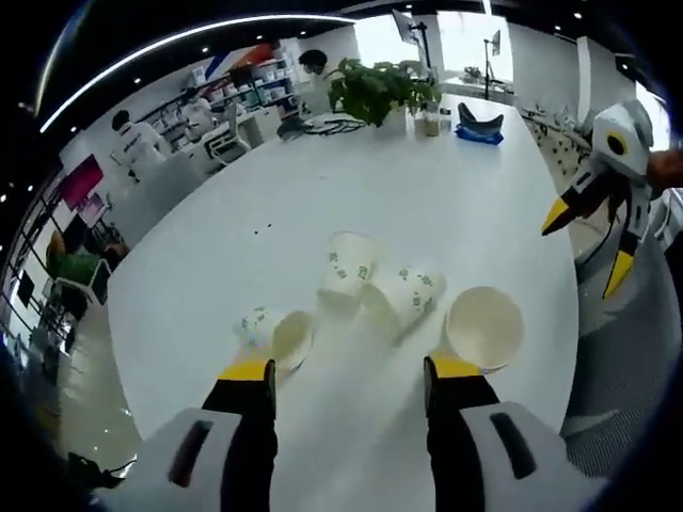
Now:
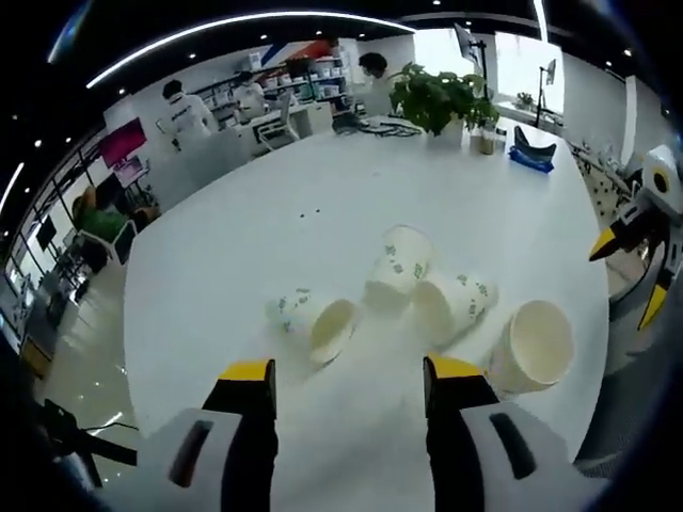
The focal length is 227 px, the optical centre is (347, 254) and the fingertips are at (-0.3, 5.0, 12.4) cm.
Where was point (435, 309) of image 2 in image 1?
[384, 308]
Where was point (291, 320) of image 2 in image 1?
[255, 337]
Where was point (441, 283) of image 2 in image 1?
[382, 282]
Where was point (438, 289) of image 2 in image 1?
[379, 289]
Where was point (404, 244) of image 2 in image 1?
[348, 249]
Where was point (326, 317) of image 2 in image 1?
[281, 330]
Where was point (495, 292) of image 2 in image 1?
[441, 280]
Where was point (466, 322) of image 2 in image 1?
[412, 316]
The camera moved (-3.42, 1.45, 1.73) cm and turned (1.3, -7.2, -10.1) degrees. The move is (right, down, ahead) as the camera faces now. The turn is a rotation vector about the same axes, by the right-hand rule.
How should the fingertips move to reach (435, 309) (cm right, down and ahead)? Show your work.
Match in image 1: (384, 308)
Lens distortion: too large to triangulate
Depth by eye: about 20.5 cm
Right of the camera: about 8.7 cm
Down from the camera: about 5.4 cm
From the fingertips = (right, down, depth) - fingertips = (8.7, 5.4, 20.5) - (-0.3, 5.0, 12.4) = (9.0, 0.4, 8.1) cm
Between the fingers? no
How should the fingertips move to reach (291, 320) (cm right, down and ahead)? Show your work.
Match in image 1: (255, 337)
Lens distortion: too large to triangulate
Depth by eye: about 21.1 cm
Right of the camera: about -5.5 cm
Down from the camera: about 6.5 cm
From the fingertips = (right, down, depth) - fingertips = (-5.5, 6.5, 21.1) - (-0.3, 5.0, 12.4) = (-5.2, 1.5, 8.7) cm
Between the fingers? no
